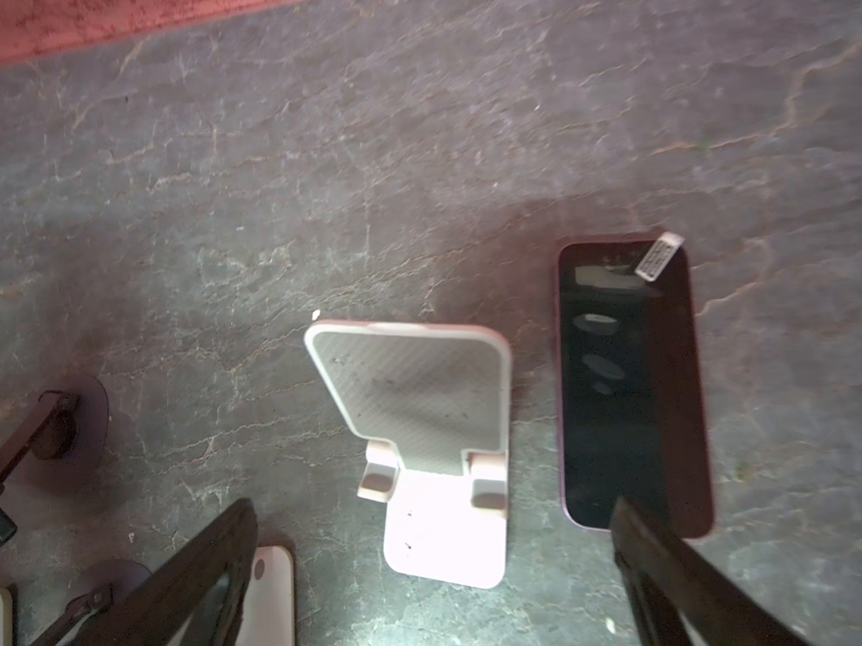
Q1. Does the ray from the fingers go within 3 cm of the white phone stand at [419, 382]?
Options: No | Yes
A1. Yes

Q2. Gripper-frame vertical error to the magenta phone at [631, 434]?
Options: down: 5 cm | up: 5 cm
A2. down: 5 cm

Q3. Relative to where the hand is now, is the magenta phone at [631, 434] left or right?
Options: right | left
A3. right

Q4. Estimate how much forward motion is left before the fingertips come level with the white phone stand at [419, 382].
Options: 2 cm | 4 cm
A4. 4 cm

